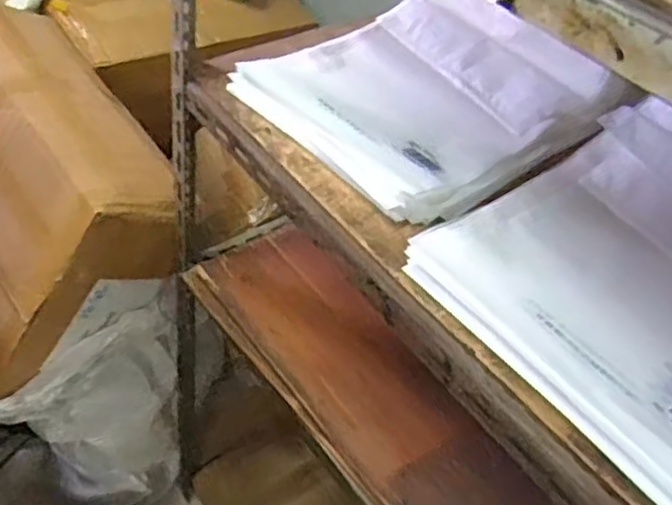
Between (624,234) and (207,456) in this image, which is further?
(207,456)

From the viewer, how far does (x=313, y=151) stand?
0.762 meters

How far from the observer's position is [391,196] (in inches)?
27.32

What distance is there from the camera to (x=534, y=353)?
57.6cm

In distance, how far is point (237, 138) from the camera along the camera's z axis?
80.6 cm

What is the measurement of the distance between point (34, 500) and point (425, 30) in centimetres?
121.5

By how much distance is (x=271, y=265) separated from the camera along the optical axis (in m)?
1.071

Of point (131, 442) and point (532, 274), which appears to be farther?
point (131, 442)

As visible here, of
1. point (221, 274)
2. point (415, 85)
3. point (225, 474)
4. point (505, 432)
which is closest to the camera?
point (505, 432)

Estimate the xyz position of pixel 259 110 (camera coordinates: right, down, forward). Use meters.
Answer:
(-0.089, -0.165, 0.808)

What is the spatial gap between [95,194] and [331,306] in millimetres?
365

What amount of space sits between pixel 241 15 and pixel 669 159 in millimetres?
1008

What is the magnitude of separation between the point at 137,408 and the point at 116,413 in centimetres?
3.6

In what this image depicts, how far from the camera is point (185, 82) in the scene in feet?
2.855

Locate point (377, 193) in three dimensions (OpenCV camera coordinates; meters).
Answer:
(0.042, -0.060, 0.708)

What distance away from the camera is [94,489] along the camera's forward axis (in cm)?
138.3

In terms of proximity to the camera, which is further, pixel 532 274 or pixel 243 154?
pixel 243 154

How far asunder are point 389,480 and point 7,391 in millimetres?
608

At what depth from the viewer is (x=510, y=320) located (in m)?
0.601

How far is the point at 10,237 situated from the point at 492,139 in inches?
28.11

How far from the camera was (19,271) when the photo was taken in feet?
3.352

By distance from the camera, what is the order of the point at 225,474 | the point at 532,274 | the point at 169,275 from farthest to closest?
the point at 225,474, the point at 169,275, the point at 532,274

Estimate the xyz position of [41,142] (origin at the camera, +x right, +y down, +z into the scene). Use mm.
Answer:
(-424, -158, 991)
